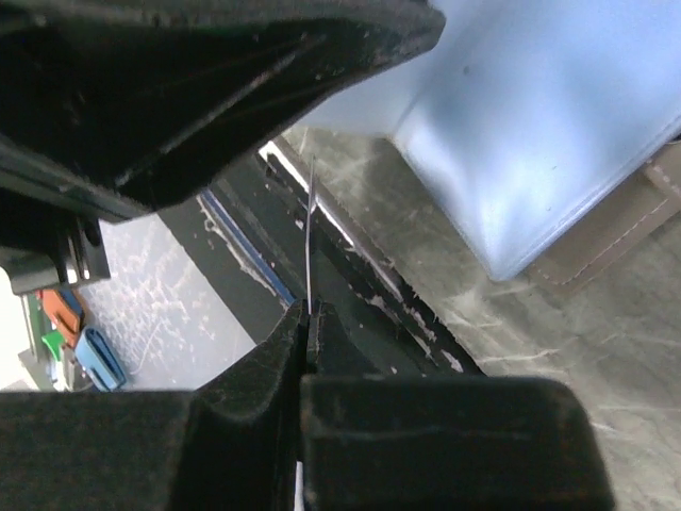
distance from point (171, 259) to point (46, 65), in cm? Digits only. 25
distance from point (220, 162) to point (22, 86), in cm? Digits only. 5
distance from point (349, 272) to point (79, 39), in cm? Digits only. 15
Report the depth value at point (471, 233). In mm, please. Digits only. 128
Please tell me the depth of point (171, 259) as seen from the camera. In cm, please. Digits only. 31
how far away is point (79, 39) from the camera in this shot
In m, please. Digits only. 0.07
